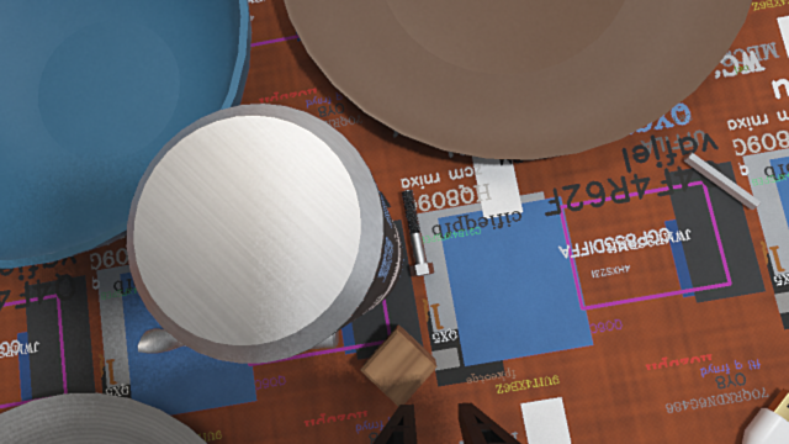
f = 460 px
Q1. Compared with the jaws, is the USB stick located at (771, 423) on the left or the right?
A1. Right!

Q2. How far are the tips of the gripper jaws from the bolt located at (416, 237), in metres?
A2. Estimated at 0.085 m.

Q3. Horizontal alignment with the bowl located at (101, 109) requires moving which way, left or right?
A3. Left, as far as I can tell.

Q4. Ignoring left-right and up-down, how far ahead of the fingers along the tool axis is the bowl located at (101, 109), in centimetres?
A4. 9.0 cm from the fingertips.

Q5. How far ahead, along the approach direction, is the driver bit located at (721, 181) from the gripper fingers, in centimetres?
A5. Estimated 7.0 cm.

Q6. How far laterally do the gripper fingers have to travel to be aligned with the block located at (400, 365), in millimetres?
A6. Just about 11 mm to the left.

